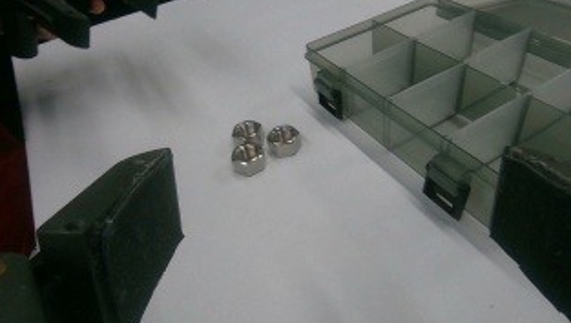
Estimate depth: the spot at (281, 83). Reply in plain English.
It's 13.9 inches away.
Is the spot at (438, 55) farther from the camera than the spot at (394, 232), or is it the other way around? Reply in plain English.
Farther: the spot at (438, 55)
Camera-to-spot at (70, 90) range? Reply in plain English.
Roughly 16.4 inches.
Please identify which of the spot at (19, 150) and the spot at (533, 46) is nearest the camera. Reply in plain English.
The closer one is the spot at (533, 46).
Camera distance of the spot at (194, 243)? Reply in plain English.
Its depth is about 9.2 inches.
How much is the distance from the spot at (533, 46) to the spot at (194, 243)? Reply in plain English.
Estimated: 10.5 inches.
